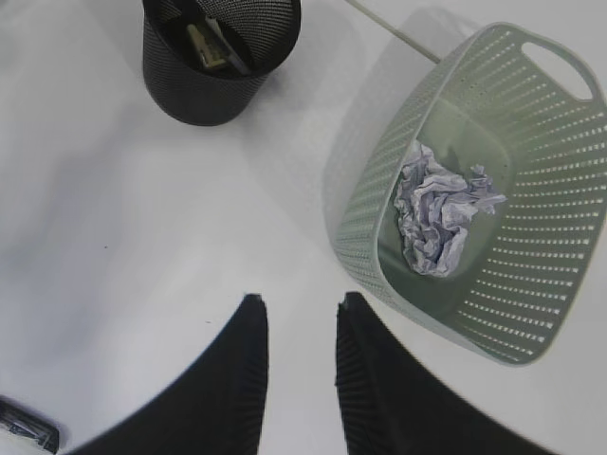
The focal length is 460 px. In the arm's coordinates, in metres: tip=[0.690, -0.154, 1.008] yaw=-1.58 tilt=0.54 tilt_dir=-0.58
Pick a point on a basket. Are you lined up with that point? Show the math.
Basket: pixel (487, 109)
Spot straight below the gripper: (200, 250)
Gap right in the picture: about 0.241 m
Gap up in the picture: about 0.115 m
Picture right, in the arm's axes = (cos(yaw), sin(yaw)) = (cos(-1.58), sin(-1.58)) = (-0.009, -1.000)
Picture up, in the arm's axes = (-sin(yaw), cos(yaw)) = (1.000, -0.009)
Move = gap right * picture right + gap up * picture up = 0.241 * (-0.009, -1.000) + 0.115 * (1.000, -0.009) = (0.113, -0.242) m
Target = tip + move = (0.690, -0.154) + (0.113, -0.242) = (0.803, -0.396) m
Distance to move = sqrt(0.113^2 + (-0.242)^2) = 0.267 m
Lined up (within 0.02 m)? 0.267 >= 0.02, so no
